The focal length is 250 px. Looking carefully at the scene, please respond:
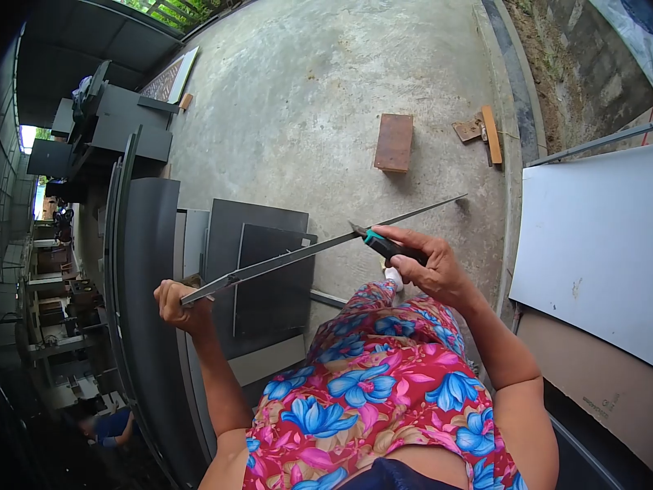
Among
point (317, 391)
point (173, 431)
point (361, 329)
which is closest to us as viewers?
point (317, 391)

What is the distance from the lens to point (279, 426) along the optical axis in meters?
0.206

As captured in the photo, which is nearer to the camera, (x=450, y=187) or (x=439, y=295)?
(x=439, y=295)

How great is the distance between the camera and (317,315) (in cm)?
137.6

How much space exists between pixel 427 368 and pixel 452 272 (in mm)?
112

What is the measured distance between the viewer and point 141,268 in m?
0.707

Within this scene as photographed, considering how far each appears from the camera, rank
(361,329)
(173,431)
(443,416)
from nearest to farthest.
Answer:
1. (443,416)
2. (361,329)
3. (173,431)

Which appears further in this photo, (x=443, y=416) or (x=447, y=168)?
(x=447, y=168)

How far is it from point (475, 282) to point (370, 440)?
112.5cm

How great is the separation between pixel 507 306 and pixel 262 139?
167.3 cm

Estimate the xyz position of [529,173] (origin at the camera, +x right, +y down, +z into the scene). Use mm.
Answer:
(858, -311, 787)

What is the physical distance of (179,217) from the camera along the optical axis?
2.661 feet

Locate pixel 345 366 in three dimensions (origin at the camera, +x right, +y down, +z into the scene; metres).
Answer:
(0.021, 0.142, 0.272)

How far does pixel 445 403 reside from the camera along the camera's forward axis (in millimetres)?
197

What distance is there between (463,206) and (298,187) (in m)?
0.904

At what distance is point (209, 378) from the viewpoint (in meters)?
0.327

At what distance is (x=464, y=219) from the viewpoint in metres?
1.080

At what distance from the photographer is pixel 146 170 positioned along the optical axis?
6.174ft

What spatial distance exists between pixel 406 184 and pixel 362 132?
1.240 ft

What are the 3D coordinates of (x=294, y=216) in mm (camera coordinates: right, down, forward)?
(-169, -150, 1336)

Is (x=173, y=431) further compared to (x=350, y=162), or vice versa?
(x=350, y=162)

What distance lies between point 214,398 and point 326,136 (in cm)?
133.6

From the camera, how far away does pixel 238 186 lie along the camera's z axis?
1573 mm
